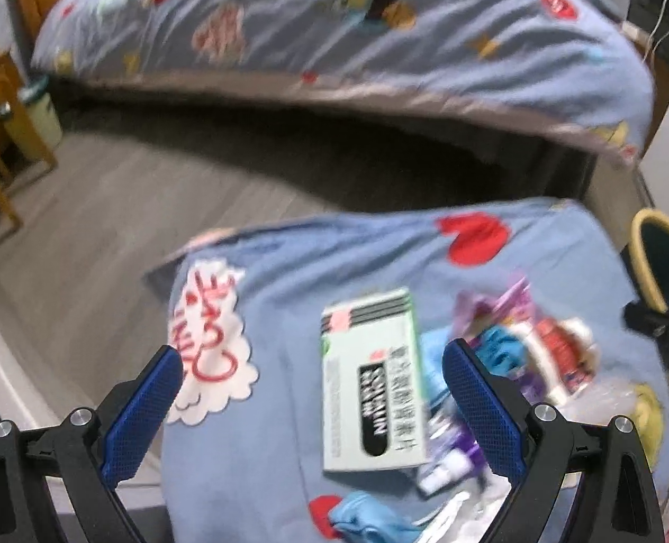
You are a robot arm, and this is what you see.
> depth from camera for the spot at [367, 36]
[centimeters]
roughly 44.5 centimeters
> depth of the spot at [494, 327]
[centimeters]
roughly 24.4 centimeters
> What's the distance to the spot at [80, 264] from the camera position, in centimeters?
roughly 57.6 centimeters
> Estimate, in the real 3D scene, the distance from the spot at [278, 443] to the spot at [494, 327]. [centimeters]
roughly 19.2 centimeters
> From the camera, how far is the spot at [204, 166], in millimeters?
roughly 738 millimeters
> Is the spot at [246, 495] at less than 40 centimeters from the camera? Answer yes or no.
yes
